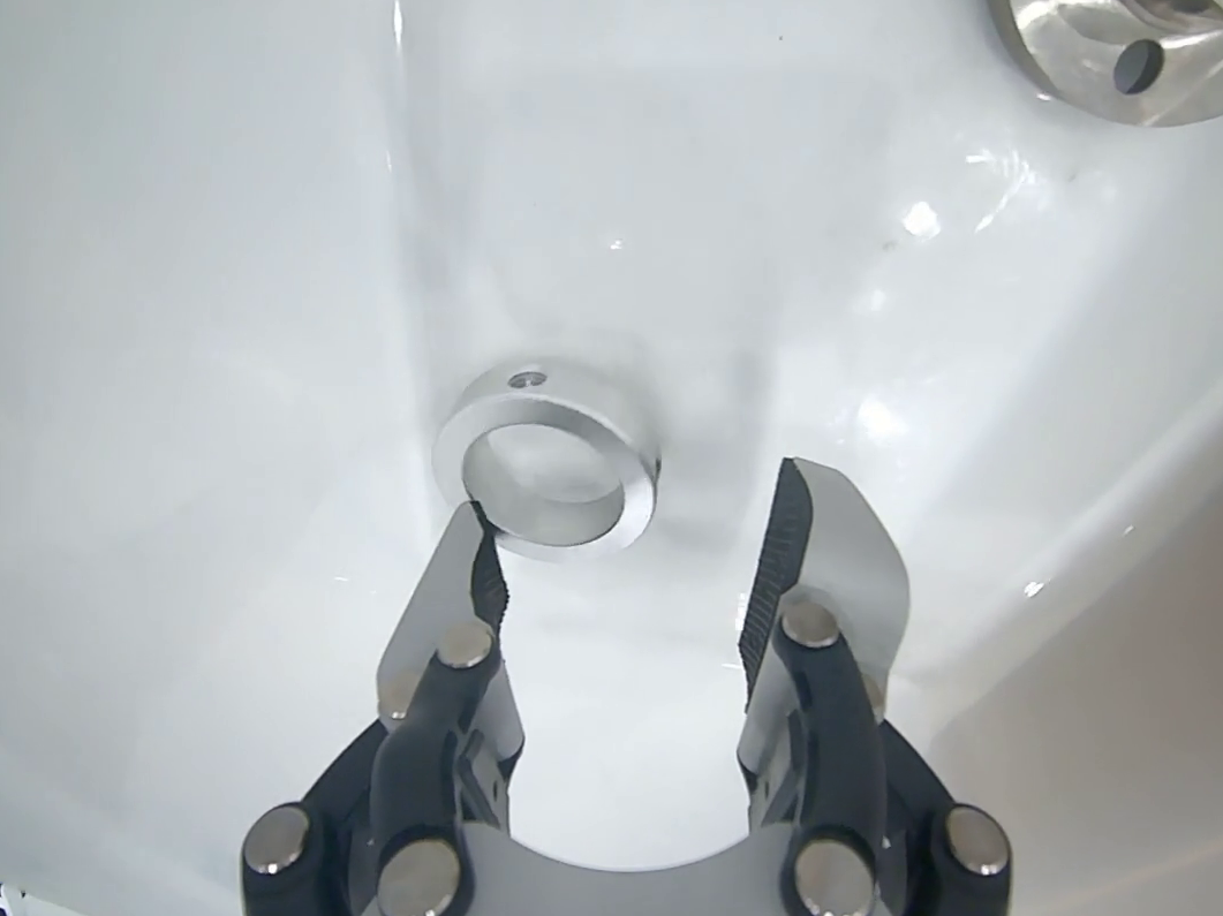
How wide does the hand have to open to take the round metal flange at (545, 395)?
Close to 5.3cm.
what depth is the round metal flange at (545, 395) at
Around 11.7cm.
